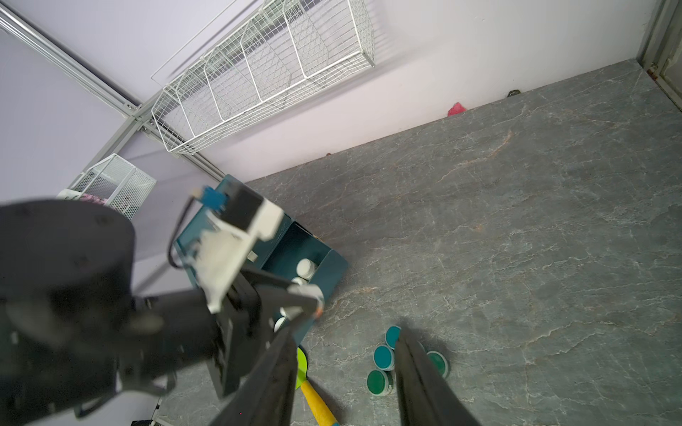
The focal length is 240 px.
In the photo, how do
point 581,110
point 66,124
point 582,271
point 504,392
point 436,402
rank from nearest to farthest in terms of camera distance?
point 436,402 → point 504,392 → point 582,271 → point 581,110 → point 66,124

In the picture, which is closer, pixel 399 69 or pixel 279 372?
pixel 279 372

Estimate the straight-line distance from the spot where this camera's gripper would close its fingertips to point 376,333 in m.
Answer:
0.391

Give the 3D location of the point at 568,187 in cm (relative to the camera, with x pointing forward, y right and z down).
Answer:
(41.0, 38.7, -3.1)

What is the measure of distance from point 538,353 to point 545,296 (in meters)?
0.075

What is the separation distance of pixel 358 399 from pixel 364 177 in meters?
0.456

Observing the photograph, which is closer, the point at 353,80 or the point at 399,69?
the point at 399,69

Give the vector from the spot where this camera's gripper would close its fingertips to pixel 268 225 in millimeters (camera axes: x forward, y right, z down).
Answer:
(88, -57, -37)

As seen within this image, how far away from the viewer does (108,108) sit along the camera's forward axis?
68.7 centimetres

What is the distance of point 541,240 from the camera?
0.391 meters

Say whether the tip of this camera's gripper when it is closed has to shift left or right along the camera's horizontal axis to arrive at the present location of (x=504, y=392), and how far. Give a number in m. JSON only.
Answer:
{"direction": "right", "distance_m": 0.220}

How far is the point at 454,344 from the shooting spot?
380 millimetres

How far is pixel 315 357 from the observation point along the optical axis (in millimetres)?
476

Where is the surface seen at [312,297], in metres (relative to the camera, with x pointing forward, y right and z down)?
(0.240, -0.030, 0.084)

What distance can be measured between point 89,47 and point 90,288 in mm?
830

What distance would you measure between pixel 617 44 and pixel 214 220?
2.461 feet

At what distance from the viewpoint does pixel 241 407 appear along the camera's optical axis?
6.1cm

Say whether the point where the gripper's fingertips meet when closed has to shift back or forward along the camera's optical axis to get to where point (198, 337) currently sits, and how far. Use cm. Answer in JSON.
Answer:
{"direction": "forward", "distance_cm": 7.0}

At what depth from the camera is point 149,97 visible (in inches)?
27.19

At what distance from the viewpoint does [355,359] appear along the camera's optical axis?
17.29 inches

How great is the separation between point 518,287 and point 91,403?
0.481 meters

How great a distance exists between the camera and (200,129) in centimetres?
75.6

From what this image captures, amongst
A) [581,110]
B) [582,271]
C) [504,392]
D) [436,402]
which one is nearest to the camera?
[436,402]

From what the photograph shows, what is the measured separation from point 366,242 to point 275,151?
460 millimetres

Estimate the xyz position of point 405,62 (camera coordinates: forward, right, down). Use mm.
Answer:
(548, 143, -310)

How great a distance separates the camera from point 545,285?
0.361 metres
